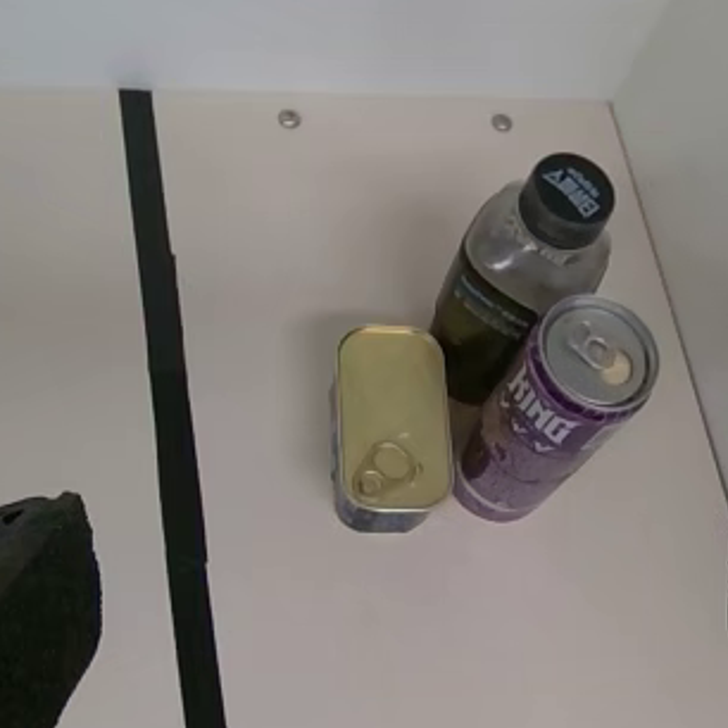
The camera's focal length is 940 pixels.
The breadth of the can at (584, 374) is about 5.0 cm.
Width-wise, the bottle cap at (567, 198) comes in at 3.8 cm.
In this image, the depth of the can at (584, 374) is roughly 38.8 cm.
